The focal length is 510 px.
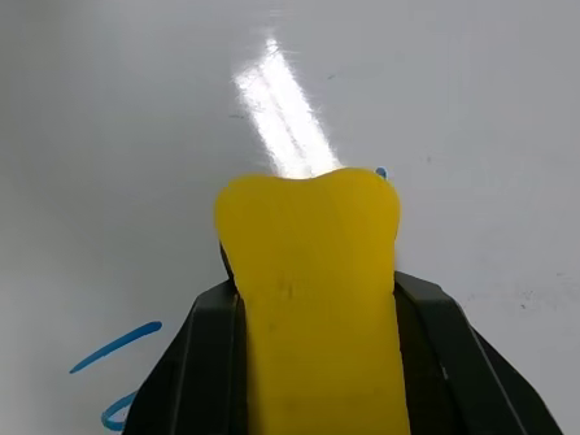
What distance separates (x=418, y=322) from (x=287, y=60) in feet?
0.26

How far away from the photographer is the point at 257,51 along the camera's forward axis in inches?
5.23

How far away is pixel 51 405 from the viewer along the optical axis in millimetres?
112

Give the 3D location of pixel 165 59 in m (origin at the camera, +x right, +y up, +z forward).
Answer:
(-0.032, 0.041, 0.133)

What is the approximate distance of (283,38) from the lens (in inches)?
5.26

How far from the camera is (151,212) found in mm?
122

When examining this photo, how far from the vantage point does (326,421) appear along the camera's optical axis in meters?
0.08

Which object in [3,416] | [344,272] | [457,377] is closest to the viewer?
[457,377]

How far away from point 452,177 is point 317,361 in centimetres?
6.4

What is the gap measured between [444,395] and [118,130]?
0.10 metres

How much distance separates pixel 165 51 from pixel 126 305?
0.216ft

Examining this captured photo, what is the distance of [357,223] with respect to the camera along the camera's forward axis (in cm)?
9.1

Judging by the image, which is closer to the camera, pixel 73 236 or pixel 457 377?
pixel 457 377

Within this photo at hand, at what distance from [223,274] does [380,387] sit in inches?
2.01

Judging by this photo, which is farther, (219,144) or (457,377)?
(219,144)

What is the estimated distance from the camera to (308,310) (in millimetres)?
84

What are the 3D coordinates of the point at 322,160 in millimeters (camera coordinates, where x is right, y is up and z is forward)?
(8, 14, 125)

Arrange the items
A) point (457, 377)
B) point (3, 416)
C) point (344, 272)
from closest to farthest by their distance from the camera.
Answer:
point (457, 377)
point (344, 272)
point (3, 416)

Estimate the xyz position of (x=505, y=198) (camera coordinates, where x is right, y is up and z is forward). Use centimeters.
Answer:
(5.0, 0.4, 12.2)

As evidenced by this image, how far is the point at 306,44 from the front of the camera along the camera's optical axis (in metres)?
0.13

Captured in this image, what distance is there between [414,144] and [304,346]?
6.5cm

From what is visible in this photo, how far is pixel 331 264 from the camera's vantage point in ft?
0.29

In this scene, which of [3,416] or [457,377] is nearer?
[457,377]
